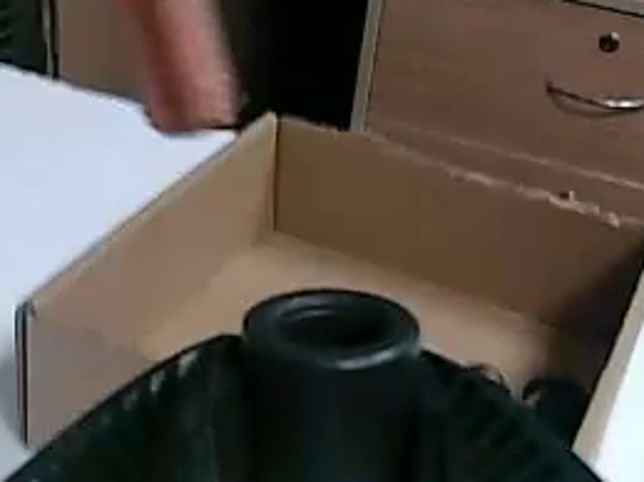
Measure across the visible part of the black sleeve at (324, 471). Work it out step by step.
Physical span ~ 1.9 cm
Opposite edges: (247, 470), (411, 473)
Span in pixels = sqrt((411 - 247)**2 + (473 - 470)**2) = 164 px
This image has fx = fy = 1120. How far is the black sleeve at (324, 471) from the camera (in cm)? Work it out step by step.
Depth = focal length * physical span / span in pixels = 1120 * 1.9 / 164 = 13.0 cm
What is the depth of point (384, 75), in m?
1.261
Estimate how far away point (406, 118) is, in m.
1.277
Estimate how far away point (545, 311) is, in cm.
40.8
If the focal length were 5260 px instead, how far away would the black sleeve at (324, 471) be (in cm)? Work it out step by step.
Depth = focal length * physical span / span in pixels = 5260 * 1.9 / 164 = 60.9 cm
